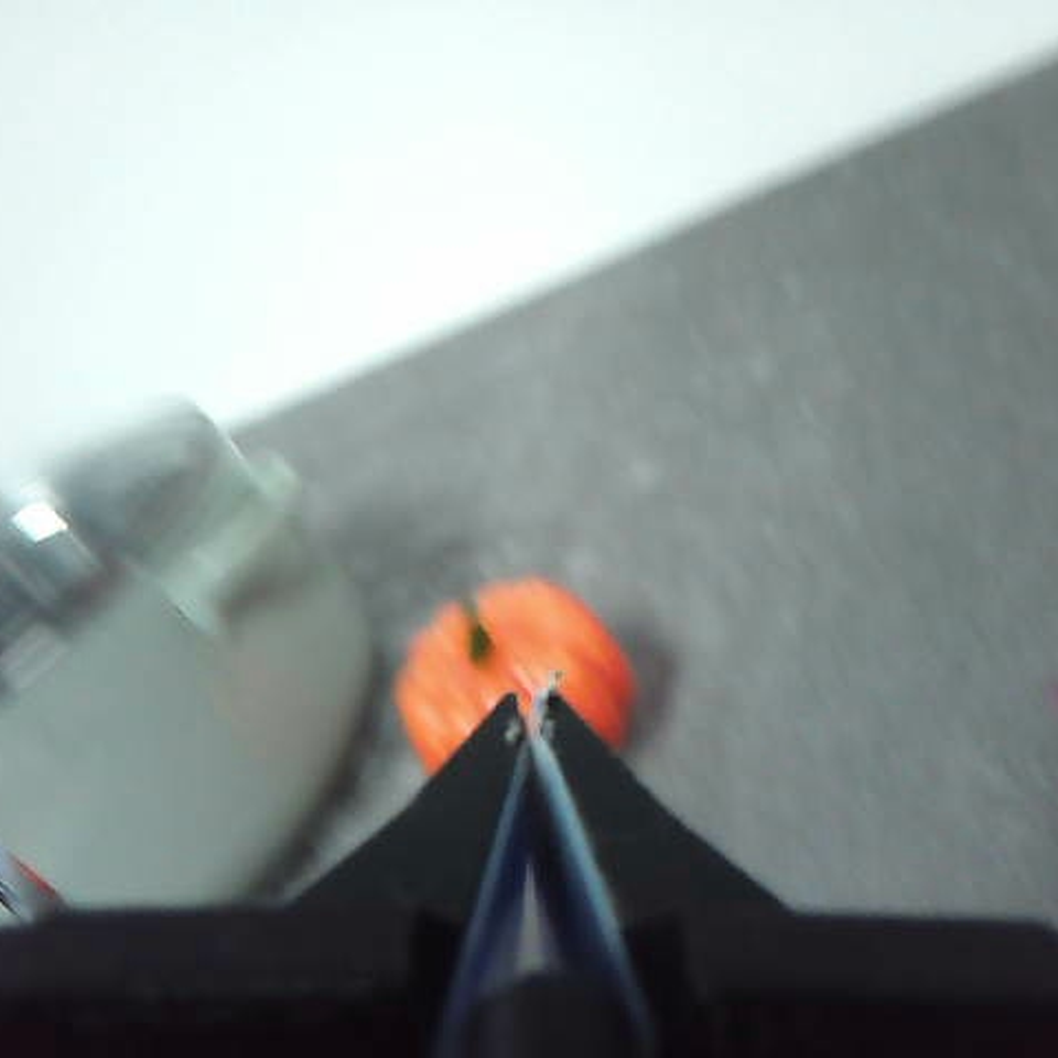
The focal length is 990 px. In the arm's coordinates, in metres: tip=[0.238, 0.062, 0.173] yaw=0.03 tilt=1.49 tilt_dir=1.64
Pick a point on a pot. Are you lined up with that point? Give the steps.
Pot: pixel (98, 684)
Where the gripper would land, going straight down: below the image
Offset right in the image ≈ -0.174 m
Offset up in the image ≈ 0.161 m
Image right, in the arm's axes = (cos(yaw), sin(yaw)) = (cos(0.03), sin(0.03)) = (1.000, 0.030)
Image up, in the arm's axes = (-sin(yaw), cos(yaw)) = (-0.030, 1.000)
Move = offset right × image right + offset up × image up = -0.174 × (1.000, 0.030) + 0.161 × (-0.030, 1.000) = (-0.179, 0.156) m
Goal = tip + move = (0.238, 0.062) + (-0.179, 0.156) = (0.059, 0.218) m
Distance to move = √((-0.179)² + 0.156²) = 0.237 m
Lined up (within 0.02 m)? 0.237 ≥ 0.02, so no
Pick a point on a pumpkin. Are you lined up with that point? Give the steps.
Pumpkin: pixel (514, 662)
Where the gripper would land, going straight down: below the image
Offset right in the image ≈ -0.051 m
Offset up in the image ≈ 0.170 m
Image right, in the arm's axes = (cos(yaw), sin(yaw)) = (cos(0.03), sin(0.03)) = (1.000, 0.030)
Image up, in the arm's axes = (-sin(yaw), cos(yaw)) = (-0.030, 1.000)
Move = offset right × image right + offset up × image up = -0.051 × (1.000, 0.030) + 0.170 × (-0.030, 1.000) = (-0.056, 0.168) m
Goal = tip + move = (0.238, 0.062) + (-0.056, 0.168) = (0.182, 0.230) m
Distance to move = √((-0.056)² + 0.168²) = 0.177 m
Lined up (within 0.02 m)? 0.177 ≥ 0.02, so no
